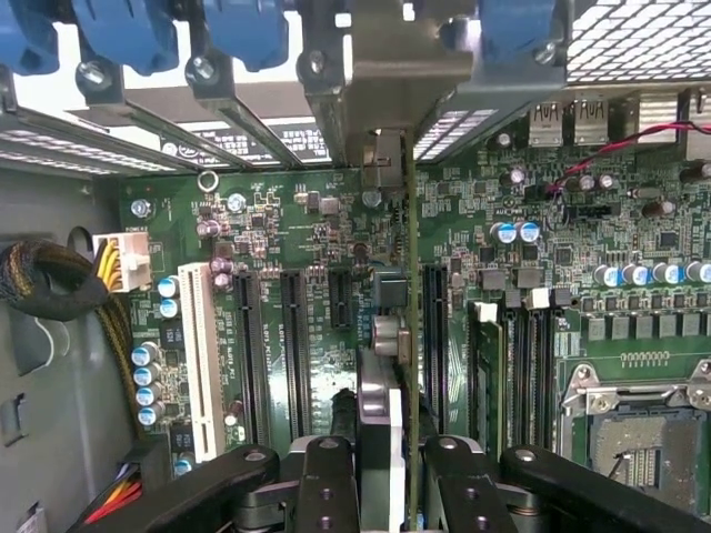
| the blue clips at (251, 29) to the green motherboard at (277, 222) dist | 4.9in |
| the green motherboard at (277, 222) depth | 7.4in |
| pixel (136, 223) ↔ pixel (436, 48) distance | 6.2in |
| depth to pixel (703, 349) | 7.7in |
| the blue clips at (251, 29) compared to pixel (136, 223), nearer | the blue clips at (251, 29) |
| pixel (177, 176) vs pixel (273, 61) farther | pixel (177, 176) |
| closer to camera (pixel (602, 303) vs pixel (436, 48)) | pixel (436, 48) |
